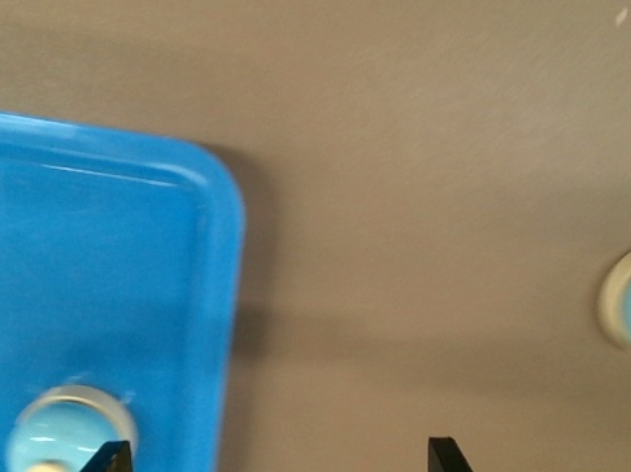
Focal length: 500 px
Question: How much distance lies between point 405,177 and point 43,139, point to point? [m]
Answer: 0.172 m

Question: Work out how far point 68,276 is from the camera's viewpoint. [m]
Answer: 0.270 m

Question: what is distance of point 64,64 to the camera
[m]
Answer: 0.252 m

